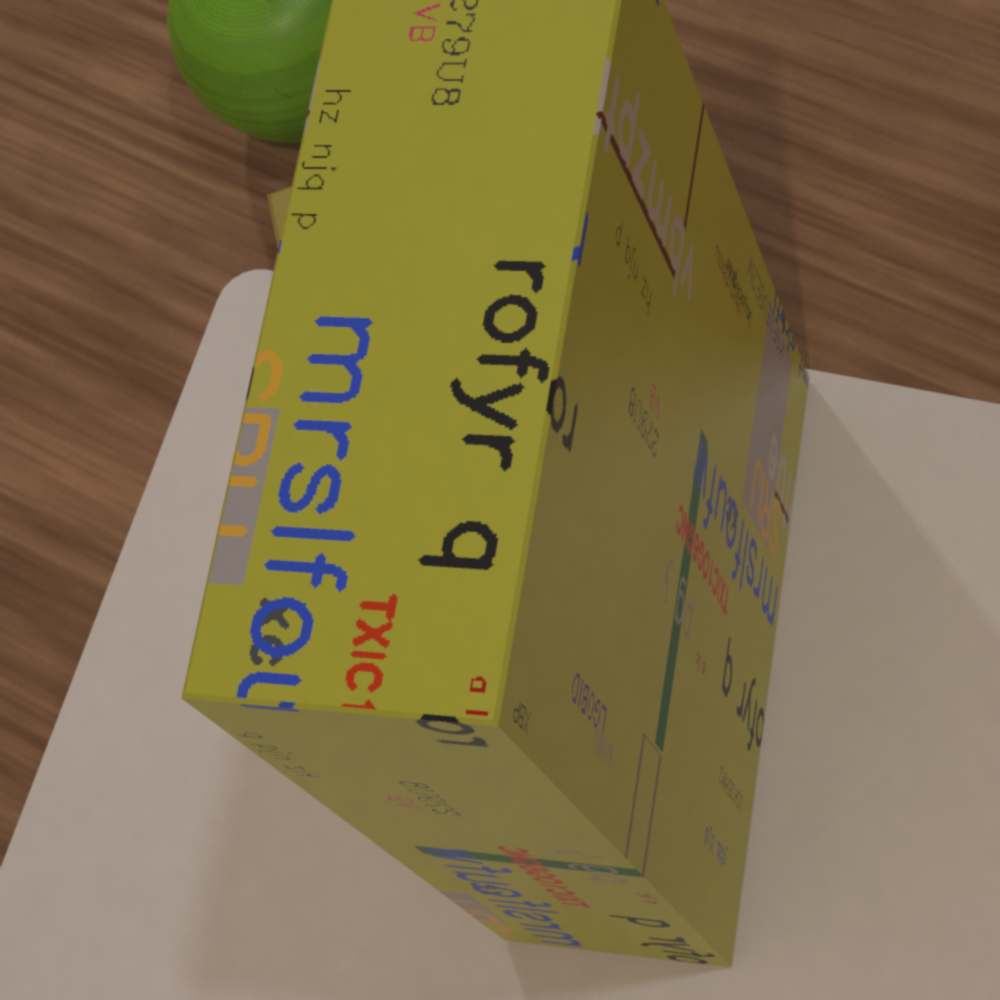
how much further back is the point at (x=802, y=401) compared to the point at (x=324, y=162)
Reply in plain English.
Around 7.0 inches, I think.
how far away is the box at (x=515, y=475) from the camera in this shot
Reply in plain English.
Depth: 16.1 inches.
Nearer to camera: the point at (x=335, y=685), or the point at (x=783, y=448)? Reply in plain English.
The point at (x=335, y=685) is nearer.
